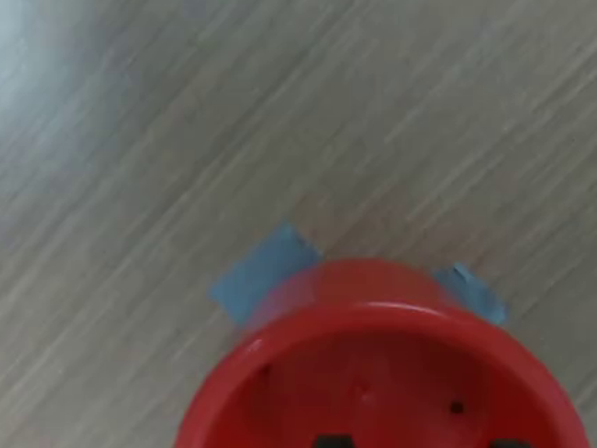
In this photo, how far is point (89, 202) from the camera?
0.258 m

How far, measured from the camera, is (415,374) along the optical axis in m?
0.261

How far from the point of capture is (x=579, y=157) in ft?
0.835

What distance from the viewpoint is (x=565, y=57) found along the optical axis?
0.816 feet

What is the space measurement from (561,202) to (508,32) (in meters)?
0.052

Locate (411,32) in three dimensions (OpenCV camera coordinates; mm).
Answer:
(33, -55, 247)

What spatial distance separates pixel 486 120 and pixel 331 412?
3.93 inches

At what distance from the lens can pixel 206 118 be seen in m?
0.252

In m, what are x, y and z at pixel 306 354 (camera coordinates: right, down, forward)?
(0.002, 0.040, 0.260)

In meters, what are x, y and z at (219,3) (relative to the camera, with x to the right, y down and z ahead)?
(-0.023, -0.064, 0.246)

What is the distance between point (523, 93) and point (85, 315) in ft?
0.487

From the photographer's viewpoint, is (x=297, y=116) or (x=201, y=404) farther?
(x=297, y=116)

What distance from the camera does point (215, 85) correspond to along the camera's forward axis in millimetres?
250

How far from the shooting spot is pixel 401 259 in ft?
0.859

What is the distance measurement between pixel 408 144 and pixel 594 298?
73 mm

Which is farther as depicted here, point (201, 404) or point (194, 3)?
point (194, 3)

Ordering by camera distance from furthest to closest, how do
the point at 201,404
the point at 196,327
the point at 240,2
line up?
the point at 196,327
the point at 240,2
the point at 201,404

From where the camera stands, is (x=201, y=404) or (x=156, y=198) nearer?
(x=201, y=404)

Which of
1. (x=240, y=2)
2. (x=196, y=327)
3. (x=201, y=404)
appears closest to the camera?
(x=201, y=404)

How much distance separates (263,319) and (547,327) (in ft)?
0.322

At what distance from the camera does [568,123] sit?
0.252 metres

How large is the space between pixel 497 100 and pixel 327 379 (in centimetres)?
9.7

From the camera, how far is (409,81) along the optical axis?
0.250m
